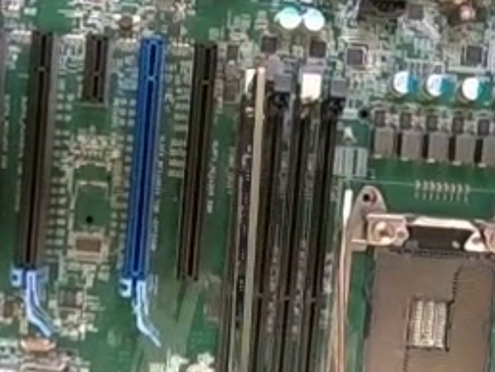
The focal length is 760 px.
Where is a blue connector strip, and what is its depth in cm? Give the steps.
Location: (150, 58)
Edge pixels: (138, 328), (147, 36)
Size in the image = √((147 - 138)² + (328 - 36)²) = 292 px
Actual size ≈ 10.8 cm
Distance from the camera = focal length · actual size / size in the image = 760 · 10.8 / 292 = 28.1 cm
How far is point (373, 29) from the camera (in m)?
0.290
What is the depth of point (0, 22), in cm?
28.9
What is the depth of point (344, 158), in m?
0.292
